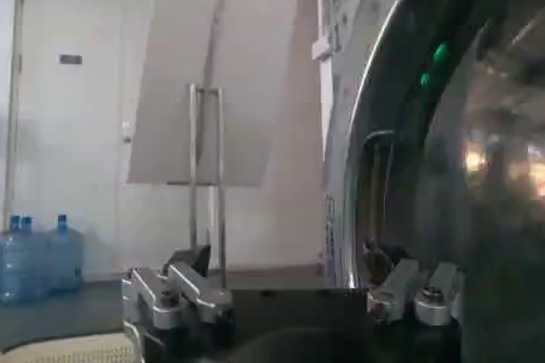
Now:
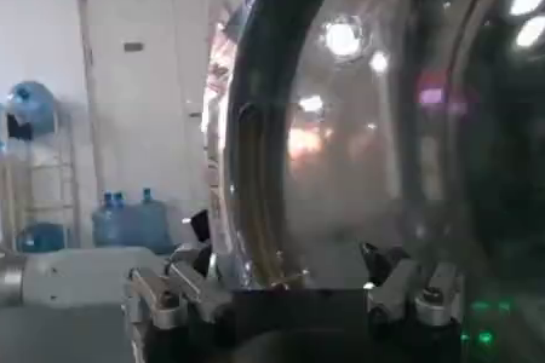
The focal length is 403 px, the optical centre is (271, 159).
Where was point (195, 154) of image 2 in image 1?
[123, 182]
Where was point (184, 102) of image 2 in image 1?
[120, 125]
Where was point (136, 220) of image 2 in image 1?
[45, 250]
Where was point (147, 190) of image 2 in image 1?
[62, 217]
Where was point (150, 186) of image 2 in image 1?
[67, 213]
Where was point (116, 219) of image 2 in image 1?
[20, 247]
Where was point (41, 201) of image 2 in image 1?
out of view
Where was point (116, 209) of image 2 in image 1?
[21, 236]
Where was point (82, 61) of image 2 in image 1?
[9, 66]
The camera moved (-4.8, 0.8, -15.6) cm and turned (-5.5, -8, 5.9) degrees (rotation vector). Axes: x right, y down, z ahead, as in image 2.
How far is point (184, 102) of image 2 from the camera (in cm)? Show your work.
In image 1: (120, 125)
Lens distortion: small
Corrected for the turn = (120, 125) rotated by (5.5, 8, -5.9) degrees = (176, 100)
Shift in x = 176 − 184 = -8 px, too small to triangulate
Depth ≈ 346.3 cm
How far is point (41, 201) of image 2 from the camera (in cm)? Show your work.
In image 1: out of view, so can't triangulate
Depth ≈ 303.1 cm
